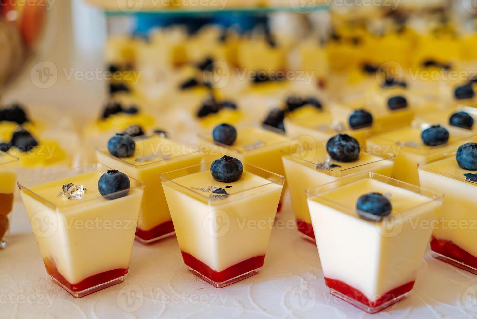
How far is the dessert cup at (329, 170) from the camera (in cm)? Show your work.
Endpoints: (297, 230), (394, 148)
Physical size: about 7.0 cm
Size in pixels = sqrt((394 - 297)^2 + (230 - 148)^2) = 127 px
Focal length: about 940 px
Depth = focal length * physical size / size in pixels = 940 * 7.0 / 127 = 51.8 cm
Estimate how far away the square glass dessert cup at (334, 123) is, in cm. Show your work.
Endpoints: (284, 121), (373, 128)
Physical size: about 5.8 cm
Size in pixels = sqrt((373 - 284)^2 + (128 - 121)^2) = 89 px
Depth = focal length * physical size / size in pixels = 940 * 5.8 / 89 = 61.3 cm
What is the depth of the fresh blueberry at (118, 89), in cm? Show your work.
Endpoints: (109, 91), (130, 89)
Physical size: about 2.0 cm
Size in pixels = sqrt((130 - 109)^2 + (91 - 89)^2) = 21 px
Depth = focal length * physical size / size in pixels = 940 * 2.0 / 21 = 89.5 cm
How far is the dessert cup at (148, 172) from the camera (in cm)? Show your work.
Endpoints: (96, 156), (203, 156)
Physical size: about 5.9 cm
Size in pixels = 203 - 96 = 107 px
Depth = focal length * physical size / size in pixels = 940 * 5.9 / 107 = 51.8 cm
